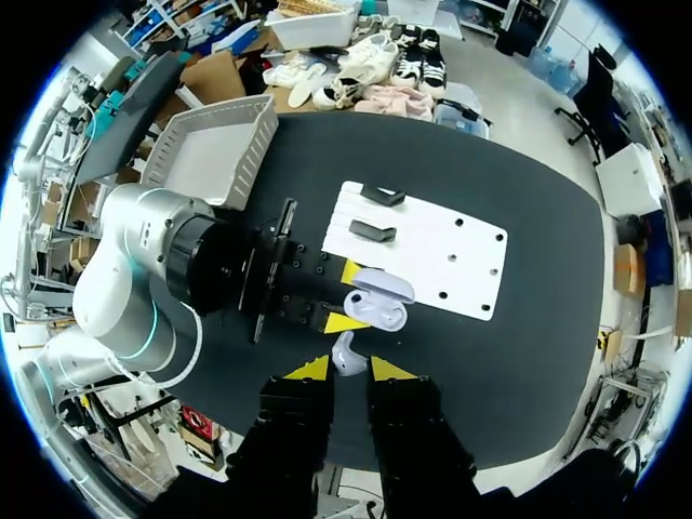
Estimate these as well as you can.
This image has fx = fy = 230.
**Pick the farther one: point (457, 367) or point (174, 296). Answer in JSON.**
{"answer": "point (457, 367)"}

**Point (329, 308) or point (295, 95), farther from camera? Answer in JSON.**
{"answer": "point (295, 95)"}

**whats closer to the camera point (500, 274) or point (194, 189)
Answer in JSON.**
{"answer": "point (500, 274)"}

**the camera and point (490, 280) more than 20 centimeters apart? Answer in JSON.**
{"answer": true}

